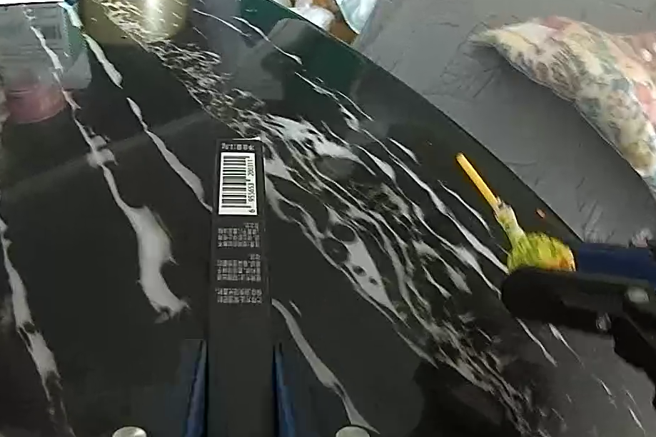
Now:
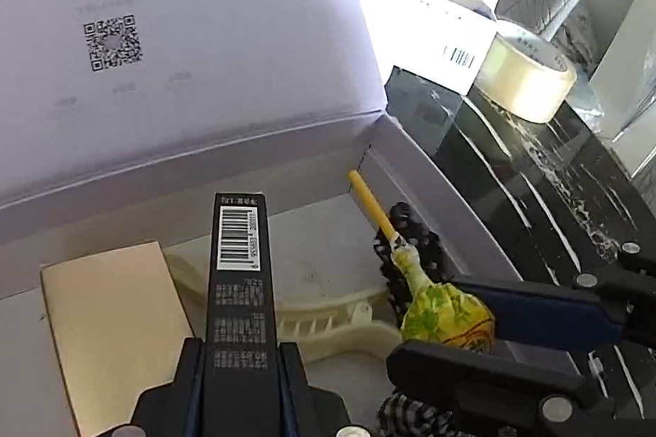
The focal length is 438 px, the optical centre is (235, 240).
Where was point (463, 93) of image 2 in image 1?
[61, 0]
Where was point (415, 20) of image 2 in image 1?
out of view
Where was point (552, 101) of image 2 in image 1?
out of view
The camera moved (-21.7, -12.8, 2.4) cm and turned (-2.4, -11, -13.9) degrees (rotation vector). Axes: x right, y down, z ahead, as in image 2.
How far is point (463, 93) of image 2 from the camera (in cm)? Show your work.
In image 1: (61, 0)
Lens distortion: too large to triangulate
Depth ≈ 30.6 cm
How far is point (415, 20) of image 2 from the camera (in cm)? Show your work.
In image 1: out of view, so can't triangulate
Depth ≈ 27.6 cm
